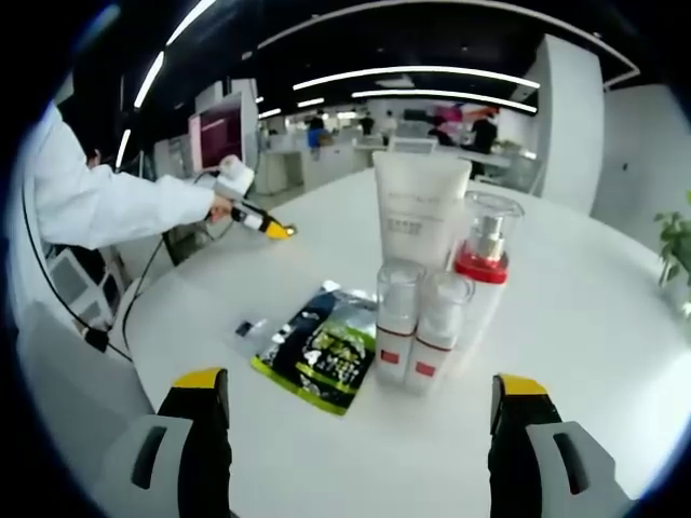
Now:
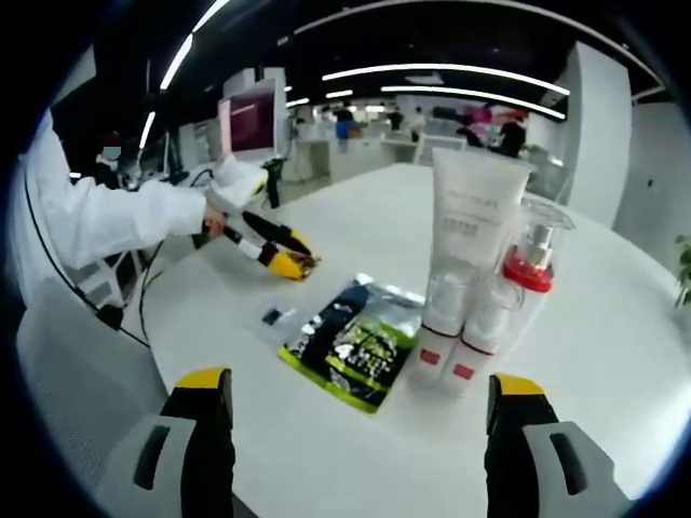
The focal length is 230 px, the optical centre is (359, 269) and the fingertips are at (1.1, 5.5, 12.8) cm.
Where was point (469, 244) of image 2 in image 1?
[413, 243]
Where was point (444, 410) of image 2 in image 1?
[411, 409]
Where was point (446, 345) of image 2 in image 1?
[404, 344]
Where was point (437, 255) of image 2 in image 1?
[385, 256]
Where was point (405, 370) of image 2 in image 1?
[371, 372]
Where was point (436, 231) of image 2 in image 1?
[383, 233]
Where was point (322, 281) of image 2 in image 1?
[292, 290]
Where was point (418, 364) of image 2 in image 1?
[380, 364]
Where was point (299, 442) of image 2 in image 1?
[276, 447]
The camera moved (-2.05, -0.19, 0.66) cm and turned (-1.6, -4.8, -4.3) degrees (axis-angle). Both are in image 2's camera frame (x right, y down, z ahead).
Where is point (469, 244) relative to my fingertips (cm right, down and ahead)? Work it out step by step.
In image 1: (413, 243)
Lens distortion: too large to triangulate
Estimated depth ≈ 13.3 cm
Right of the camera ≈ 6.9 cm
Down from the camera ≈ -1.6 cm
Offset = (right, down, depth) - fingertips = (6.9, -1.6, 13.3) - (1.1, 5.5, 12.8) = (5.8, -7.1, 0.5) cm
Between the fingers? no
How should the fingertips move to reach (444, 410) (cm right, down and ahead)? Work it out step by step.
In image 1: (411, 409)
Lens distortion: too large to triangulate
Estimated depth ≈ 16.3 cm
Right of the camera ≈ 7.4 cm
Down from the camera ≈ 12.4 cm
Offset = (right, down, depth) - fingertips = (7.4, 12.4, 16.3) - (1.1, 5.5, 12.8) = (6.3, 6.9, 3.5) cm
Between the fingers? no
